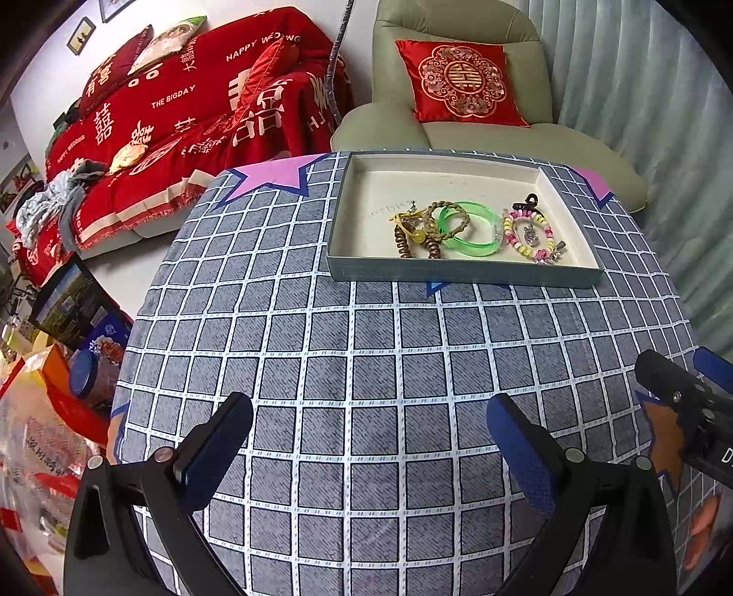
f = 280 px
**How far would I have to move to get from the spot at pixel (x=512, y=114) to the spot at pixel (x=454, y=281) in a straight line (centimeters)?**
90.4 cm.

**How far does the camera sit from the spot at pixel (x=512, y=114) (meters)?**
0.712 m.

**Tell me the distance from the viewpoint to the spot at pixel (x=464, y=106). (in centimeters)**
70.9 cm.

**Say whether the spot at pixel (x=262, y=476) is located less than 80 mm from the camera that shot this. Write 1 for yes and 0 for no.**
0

